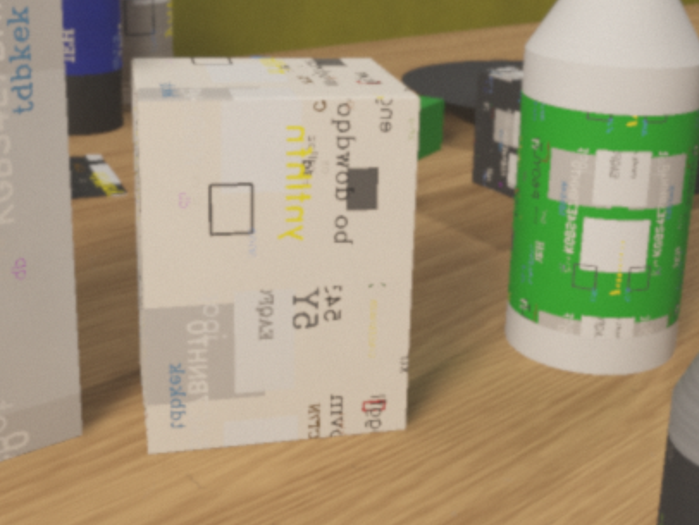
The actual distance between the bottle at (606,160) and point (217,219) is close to 0.142 m.
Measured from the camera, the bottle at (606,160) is 0.394 m away.
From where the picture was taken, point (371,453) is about 0.366 m away.
